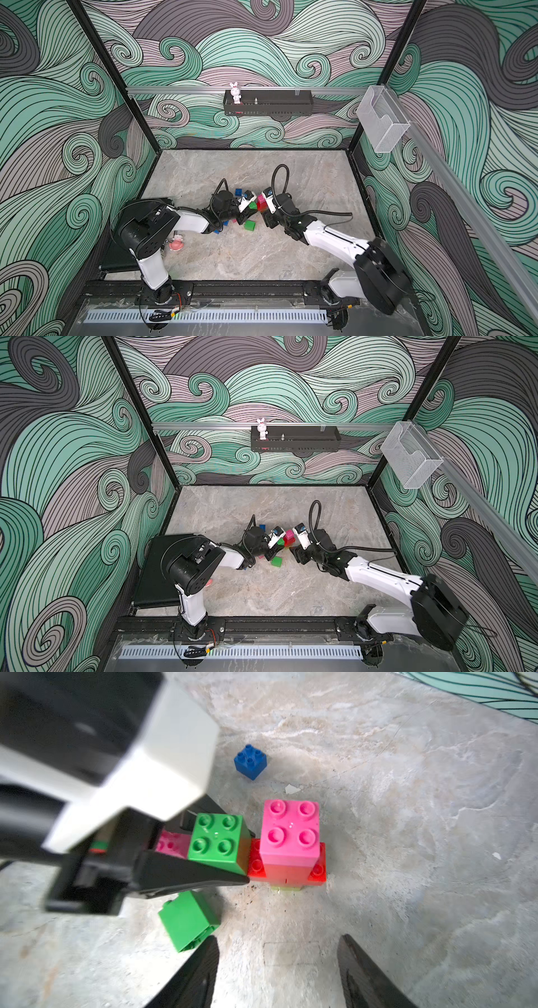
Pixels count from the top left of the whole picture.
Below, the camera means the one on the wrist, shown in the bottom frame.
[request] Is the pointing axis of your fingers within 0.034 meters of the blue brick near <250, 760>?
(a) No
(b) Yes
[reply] a
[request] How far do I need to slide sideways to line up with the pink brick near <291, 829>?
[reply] right 0.009 meters
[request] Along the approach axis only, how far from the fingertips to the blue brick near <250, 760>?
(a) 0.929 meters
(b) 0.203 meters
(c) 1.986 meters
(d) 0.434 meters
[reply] b
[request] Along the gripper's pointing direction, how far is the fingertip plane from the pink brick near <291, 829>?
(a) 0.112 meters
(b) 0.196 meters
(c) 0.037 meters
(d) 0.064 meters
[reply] c
